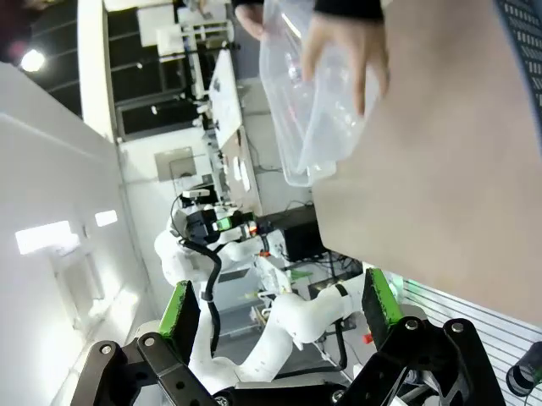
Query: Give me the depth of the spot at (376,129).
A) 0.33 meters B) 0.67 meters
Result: B
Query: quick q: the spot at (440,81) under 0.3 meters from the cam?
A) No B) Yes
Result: A
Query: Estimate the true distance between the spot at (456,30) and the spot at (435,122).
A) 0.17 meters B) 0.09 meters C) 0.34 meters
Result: A
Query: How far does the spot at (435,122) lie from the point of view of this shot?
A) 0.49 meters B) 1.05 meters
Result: A
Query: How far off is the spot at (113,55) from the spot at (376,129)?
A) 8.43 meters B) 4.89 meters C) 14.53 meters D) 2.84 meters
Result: B
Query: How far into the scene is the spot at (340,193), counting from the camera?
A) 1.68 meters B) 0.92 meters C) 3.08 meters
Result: B
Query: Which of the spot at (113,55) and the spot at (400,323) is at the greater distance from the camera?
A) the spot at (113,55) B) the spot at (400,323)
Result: A
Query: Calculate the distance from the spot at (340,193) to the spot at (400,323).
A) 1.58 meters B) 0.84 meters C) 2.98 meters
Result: B
